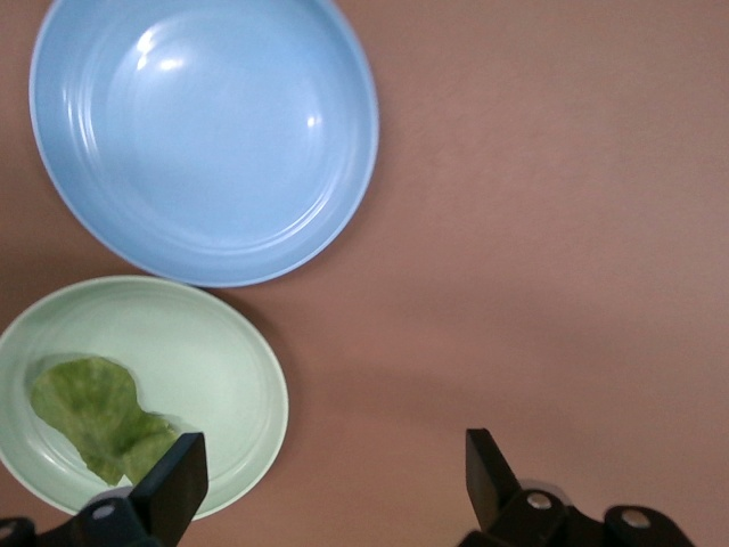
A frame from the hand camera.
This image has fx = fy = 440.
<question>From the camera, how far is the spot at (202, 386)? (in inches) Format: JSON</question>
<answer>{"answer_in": 12.9}</answer>
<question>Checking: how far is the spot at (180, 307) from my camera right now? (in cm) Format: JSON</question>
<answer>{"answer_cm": 30.4}</answer>
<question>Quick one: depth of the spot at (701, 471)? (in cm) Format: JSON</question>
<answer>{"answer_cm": 43.8}</answer>
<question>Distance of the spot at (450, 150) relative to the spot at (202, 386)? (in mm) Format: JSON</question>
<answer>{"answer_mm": 251}</answer>
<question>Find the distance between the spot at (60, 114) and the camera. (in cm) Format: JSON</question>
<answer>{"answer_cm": 26.2}</answer>
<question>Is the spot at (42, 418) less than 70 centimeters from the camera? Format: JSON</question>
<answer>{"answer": true}</answer>
